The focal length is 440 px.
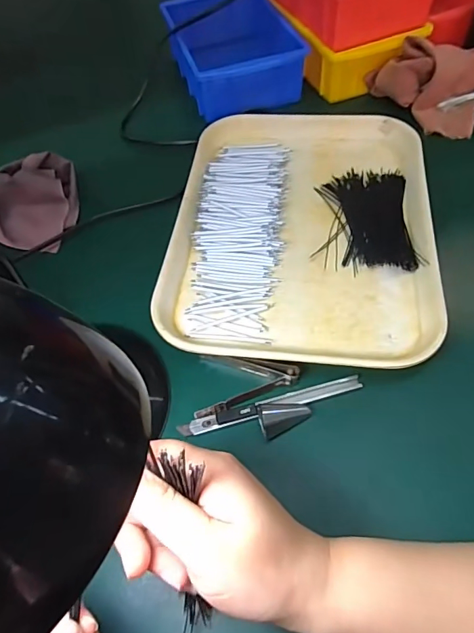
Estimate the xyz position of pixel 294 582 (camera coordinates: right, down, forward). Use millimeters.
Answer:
(25, 114, 190)

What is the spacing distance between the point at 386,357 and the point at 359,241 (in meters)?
0.120

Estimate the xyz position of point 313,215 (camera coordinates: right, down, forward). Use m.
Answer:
(0.074, -0.097, 0.423)

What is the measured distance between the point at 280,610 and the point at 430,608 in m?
0.067

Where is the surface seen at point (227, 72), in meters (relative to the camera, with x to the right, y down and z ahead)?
(-0.011, -0.271, 0.489)

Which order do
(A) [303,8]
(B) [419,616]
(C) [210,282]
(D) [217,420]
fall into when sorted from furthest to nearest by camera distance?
1. (A) [303,8]
2. (C) [210,282]
3. (D) [217,420]
4. (B) [419,616]

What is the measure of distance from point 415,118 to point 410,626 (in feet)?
1.595

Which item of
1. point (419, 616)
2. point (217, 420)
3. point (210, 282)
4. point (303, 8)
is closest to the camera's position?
point (419, 616)

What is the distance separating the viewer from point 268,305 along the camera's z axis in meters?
0.368

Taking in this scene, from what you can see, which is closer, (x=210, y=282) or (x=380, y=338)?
(x=380, y=338)

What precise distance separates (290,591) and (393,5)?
556 mm

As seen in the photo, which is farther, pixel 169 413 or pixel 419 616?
pixel 169 413

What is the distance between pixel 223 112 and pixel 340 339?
32.1 centimetres

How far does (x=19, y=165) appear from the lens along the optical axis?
444mm

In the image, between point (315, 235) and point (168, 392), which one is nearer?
point (168, 392)

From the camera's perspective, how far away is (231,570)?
0.182 metres

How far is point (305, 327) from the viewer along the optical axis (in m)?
0.354

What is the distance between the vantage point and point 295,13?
1.706ft

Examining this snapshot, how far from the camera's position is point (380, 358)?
1.087ft

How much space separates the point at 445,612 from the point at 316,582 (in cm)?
5.8

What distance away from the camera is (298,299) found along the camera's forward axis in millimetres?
370

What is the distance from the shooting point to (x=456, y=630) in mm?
190

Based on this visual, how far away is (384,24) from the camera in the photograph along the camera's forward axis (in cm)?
49.4
